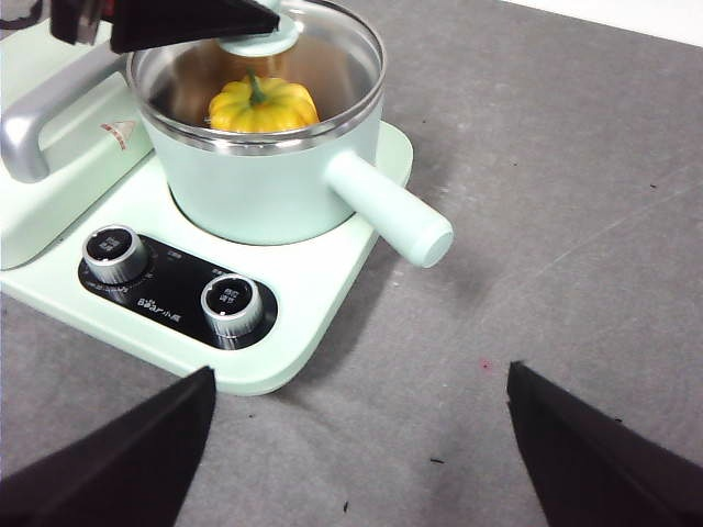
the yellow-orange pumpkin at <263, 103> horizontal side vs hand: Left
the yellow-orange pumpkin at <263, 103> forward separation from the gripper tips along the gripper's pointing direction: 26 centimetres
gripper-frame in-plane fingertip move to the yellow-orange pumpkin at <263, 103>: Left by 7 centimetres, up by 5 centimetres
